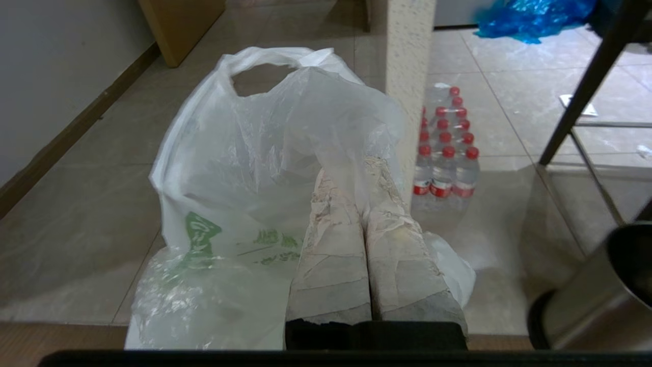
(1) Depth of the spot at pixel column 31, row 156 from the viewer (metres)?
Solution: Maybe 1.23 meters.
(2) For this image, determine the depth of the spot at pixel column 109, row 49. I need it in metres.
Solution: Roughly 1.61 meters.
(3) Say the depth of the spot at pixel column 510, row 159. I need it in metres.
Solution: The depth is 1.12 meters.
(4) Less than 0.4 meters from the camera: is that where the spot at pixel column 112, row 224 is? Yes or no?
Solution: No.
